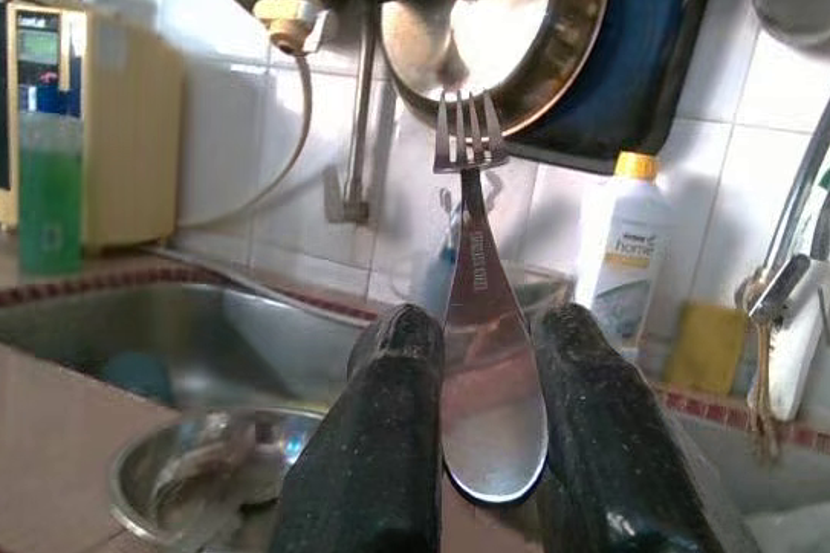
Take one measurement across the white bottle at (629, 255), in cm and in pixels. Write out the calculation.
True span ≈ 7.5 cm
Edge pixels: (581, 246), (661, 261)
Span in the image = √((661 - 581)² + (261 - 246)²) = 81 px
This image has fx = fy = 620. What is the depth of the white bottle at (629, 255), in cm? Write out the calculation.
Depth = focal length × true span / span in the image = 620 × 7.5 / 81 = 57.4 cm
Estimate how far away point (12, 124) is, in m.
0.74
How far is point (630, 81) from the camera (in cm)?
59.5
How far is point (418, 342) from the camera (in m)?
0.09
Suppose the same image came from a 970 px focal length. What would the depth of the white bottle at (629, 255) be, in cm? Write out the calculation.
Depth = focal length × true span / span in the image = 970 × 7.5 / 81 = 89.8 cm
